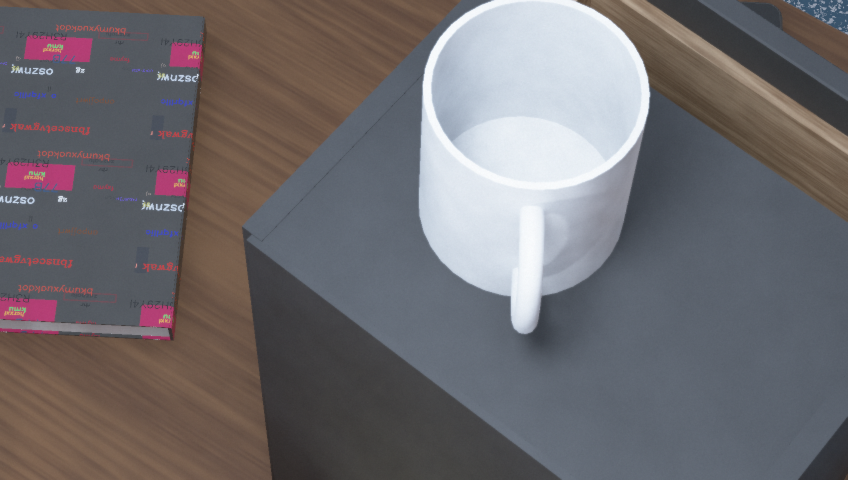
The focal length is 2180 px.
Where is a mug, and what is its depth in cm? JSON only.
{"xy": [535, 127], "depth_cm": 95.7}
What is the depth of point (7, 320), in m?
1.255
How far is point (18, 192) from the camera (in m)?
1.286
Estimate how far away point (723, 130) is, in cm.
106.4
